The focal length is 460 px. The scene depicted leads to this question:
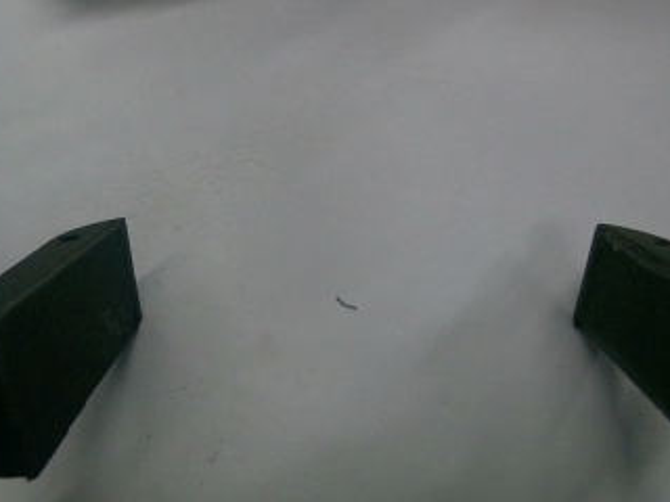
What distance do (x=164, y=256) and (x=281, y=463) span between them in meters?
0.051

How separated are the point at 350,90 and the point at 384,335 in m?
0.068

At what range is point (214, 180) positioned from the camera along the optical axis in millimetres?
111

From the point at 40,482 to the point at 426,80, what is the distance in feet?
0.421

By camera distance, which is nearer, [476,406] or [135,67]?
[476,406]

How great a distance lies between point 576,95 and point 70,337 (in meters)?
0.136

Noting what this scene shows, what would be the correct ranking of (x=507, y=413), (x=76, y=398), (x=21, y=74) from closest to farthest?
(x=76, y=398)
(x=507, y=413)
(x=21, y=74)

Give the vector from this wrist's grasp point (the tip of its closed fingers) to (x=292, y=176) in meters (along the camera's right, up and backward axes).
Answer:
(-0.019, 0.020, 0.000)

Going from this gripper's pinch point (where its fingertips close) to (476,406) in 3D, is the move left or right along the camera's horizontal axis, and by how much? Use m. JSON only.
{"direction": "right", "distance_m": 0.019}

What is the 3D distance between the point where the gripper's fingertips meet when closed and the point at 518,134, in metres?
0.053

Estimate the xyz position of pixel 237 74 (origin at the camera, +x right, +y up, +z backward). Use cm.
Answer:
(-2.7, 4.9, -12.6)

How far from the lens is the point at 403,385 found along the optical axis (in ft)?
0.299

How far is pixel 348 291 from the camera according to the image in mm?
99

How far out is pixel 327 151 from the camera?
0.379 ft

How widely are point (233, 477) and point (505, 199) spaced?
8.6cm

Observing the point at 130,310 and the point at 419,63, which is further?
the point at 419,63

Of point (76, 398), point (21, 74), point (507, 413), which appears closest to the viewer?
point (76, 398)

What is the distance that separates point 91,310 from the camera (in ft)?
0.234

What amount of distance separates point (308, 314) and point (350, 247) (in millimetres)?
18

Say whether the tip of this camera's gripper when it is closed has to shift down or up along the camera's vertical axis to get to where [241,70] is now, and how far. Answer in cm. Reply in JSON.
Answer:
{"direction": "up", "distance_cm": 5.3}

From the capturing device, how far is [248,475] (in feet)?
0.272

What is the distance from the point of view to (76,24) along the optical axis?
13.2cm

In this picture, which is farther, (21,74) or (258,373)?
(21,74)

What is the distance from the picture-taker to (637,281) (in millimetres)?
72

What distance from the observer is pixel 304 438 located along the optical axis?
8.6 cm

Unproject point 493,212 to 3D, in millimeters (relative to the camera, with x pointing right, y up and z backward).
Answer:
(38, 9, -110)

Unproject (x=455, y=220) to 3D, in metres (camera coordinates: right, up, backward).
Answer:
(0.029, 0.007, -0.108)
